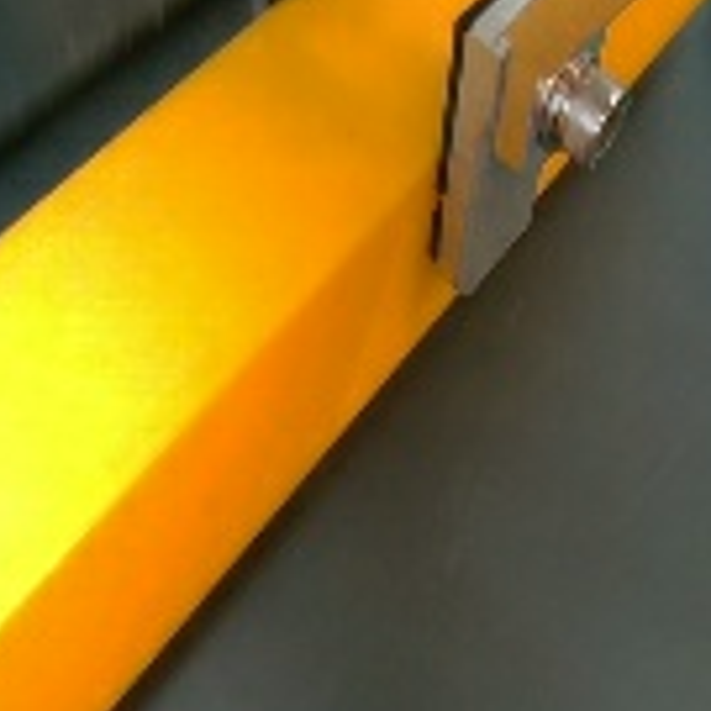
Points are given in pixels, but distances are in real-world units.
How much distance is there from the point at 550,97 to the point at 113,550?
6.9cm

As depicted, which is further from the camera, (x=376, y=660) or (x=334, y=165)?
(x=376, y=660)

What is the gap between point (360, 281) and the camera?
0.12m

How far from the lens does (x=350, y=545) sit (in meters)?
0.16

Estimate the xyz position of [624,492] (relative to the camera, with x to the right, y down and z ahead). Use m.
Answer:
(0.052, 0.020, 0.163)

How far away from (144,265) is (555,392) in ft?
0.31

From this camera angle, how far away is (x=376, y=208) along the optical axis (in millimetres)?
118

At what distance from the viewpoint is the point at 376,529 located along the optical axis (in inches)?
6.23

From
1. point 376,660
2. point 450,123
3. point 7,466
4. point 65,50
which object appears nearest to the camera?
point 7,466

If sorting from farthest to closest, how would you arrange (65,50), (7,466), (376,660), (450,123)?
1. (65,50)
2. (376,660)
3. (450,123)
4. (7,466)

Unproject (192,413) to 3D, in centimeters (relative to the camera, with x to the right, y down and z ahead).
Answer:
(-2.0, 0.5, 10.2)

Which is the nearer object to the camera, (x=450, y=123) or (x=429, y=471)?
(x=450, y=123)

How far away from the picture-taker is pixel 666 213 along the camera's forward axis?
0.20m

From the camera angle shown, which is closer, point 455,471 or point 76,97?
point 455,471

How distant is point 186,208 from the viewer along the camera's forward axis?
4.51 inches

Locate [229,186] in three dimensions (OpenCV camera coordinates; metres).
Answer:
(-0.018, -0.018, 0.117)

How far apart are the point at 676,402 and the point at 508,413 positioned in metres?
0.04

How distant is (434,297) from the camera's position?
5.77 inches

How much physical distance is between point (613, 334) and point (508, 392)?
27 millimetres

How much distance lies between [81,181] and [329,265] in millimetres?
36

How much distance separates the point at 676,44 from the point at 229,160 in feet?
0.50

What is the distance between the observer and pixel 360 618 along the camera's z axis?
0.493ft

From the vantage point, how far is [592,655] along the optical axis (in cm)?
14.8
